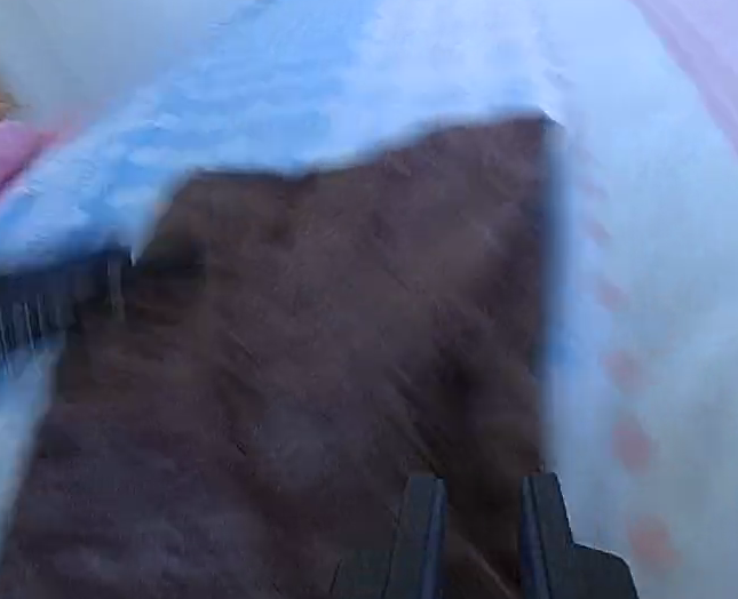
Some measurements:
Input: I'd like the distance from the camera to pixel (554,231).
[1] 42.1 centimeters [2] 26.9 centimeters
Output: 2
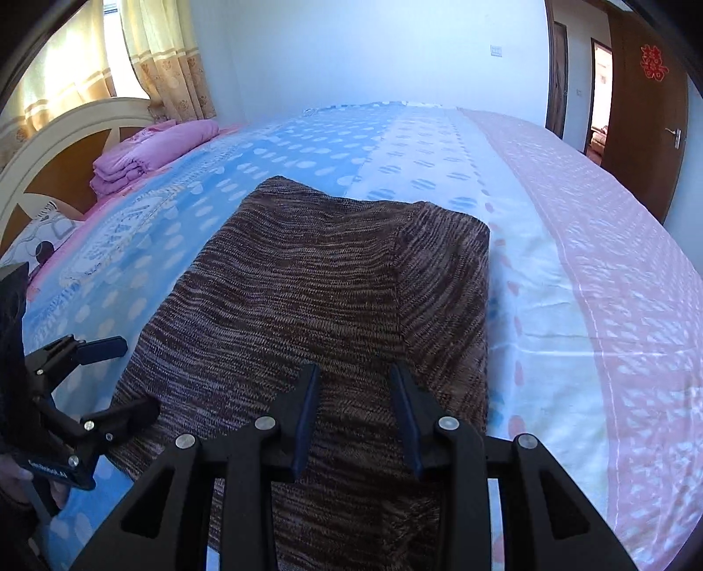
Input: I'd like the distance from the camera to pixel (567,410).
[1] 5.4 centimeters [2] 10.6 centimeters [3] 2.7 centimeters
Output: 2
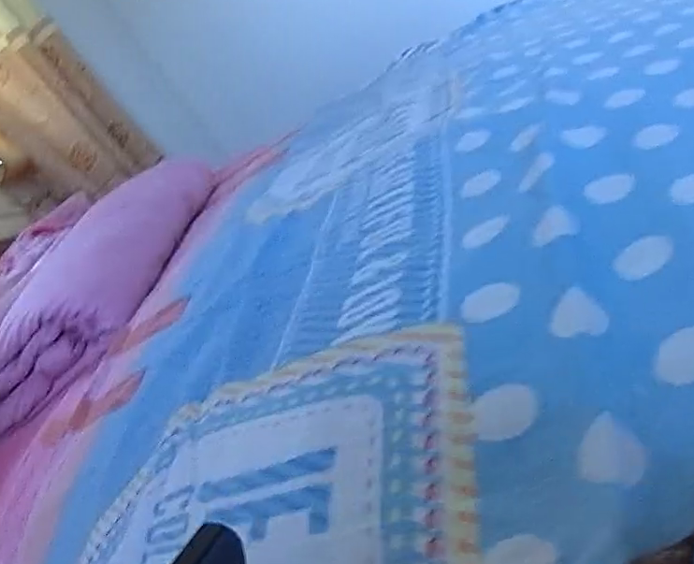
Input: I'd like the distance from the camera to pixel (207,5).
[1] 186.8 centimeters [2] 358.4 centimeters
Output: 1
